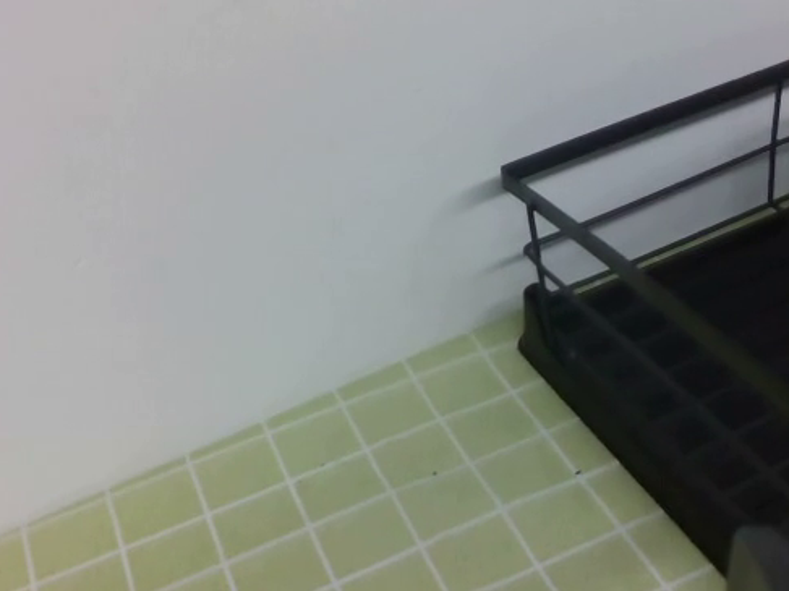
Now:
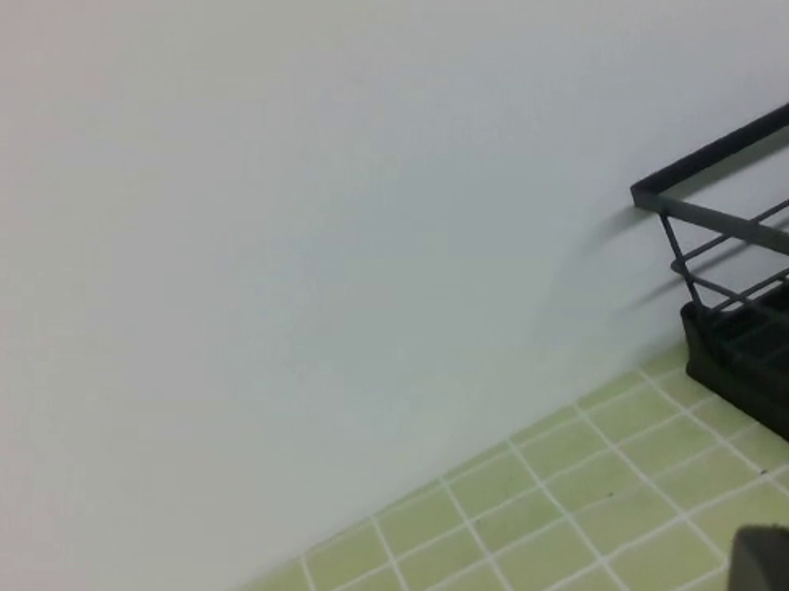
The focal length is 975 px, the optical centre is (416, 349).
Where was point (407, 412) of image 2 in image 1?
[241, 364]
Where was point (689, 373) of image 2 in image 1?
[520, 349]
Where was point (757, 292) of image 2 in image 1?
[596, 282]
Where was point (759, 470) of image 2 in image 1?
[573, 470]
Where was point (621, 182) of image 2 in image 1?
[493, 161]
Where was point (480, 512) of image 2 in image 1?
[302, 472]
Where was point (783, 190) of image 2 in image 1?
[638, 184]
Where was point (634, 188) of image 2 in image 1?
[504, 169]
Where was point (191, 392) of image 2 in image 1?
[7, 335]
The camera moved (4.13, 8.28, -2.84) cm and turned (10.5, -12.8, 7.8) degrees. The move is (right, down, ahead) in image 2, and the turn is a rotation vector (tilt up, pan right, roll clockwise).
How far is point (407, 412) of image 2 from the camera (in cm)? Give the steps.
Same point in image 1: (241, 364)
Lens distortion: small
With the camera's turn undone = (241, 364) rotated by (-10.5, 12.8, -7.8) degrees = (475, 553)
Disparity in y = 553 − 412 = 141 px
Pixels from centre = 553 − 349 = 204 px
Depth = (focal length × move down − pixels from centre × move ahead) / disparity = (975 × 8.28 − 204 × (-2.84)) / 141 = (8073 − (-579.36)) / 141 = 8652.36 / 141 = 61.4 cm
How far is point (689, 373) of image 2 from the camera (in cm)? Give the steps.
Same point in image 1: (520, 349)
Lens distortion: small
With the camera's turn undone = (520, 349) rotated by (-10.5, 12.8, -7.8) degrees = (765, 504)
Disparity in y = 504 − 373 = 131 px
Pixels from centre = 504 − 349 = 155 px
Depth = (focal length × move down − pixels from centre × move ahead) / disparity = (975 × 8.28 − 155 × (-2.84)) / 131 = (8073 − (-440.2)) / 131 = 8513.2 / 131 = 65.0 cm
